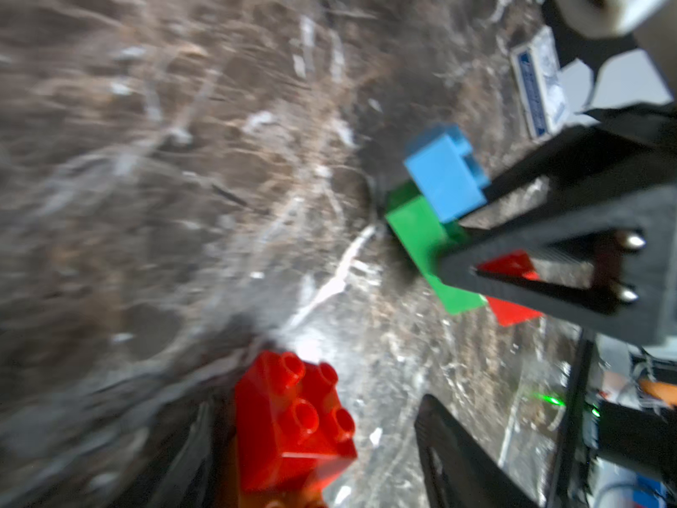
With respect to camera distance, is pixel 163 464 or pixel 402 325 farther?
pixel 402 325

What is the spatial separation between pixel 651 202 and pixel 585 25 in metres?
0.063

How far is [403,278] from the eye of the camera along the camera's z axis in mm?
170

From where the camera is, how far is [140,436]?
8.3cm

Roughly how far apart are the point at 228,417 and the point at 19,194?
0.286 ft

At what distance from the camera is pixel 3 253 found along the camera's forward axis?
0.211ft

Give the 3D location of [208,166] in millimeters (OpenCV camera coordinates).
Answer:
(-47, -30, 98)

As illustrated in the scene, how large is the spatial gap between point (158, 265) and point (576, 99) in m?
0.593

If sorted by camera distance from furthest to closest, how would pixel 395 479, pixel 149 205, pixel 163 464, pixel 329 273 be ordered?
pixel 395 479 → pixel 329 273 → pixel 149 205 → pixel 163 464

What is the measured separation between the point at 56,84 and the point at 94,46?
0.62 inches

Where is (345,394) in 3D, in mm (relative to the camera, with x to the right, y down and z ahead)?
(2, 62, 138)

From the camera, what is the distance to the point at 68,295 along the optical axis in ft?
0.238

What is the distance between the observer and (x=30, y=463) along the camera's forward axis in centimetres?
6.7

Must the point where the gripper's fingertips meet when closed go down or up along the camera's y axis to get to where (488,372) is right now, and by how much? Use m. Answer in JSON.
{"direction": "down", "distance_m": 0.039}

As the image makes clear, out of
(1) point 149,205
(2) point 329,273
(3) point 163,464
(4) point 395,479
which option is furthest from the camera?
(4) point 395,479

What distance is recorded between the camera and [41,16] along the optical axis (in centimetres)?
6.9

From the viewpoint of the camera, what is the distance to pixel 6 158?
0.213 ft

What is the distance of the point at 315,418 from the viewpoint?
0.275ft

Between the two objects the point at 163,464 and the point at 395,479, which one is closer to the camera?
the point at 163,464

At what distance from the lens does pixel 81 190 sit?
0.245ft

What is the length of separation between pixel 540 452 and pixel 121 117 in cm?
41.3

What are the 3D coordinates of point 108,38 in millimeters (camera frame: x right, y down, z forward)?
(-70, -62, 79)

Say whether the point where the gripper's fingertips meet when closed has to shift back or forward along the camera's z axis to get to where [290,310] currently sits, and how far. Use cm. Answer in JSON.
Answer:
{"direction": "forward", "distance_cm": 2.3}

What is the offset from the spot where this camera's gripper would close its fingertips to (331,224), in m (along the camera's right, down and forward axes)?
(0.004, -0.061, 0.039)

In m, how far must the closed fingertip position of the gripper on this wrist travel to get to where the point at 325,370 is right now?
0.012

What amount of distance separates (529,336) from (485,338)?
95 mm

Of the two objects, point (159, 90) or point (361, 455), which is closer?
point (159, 90)
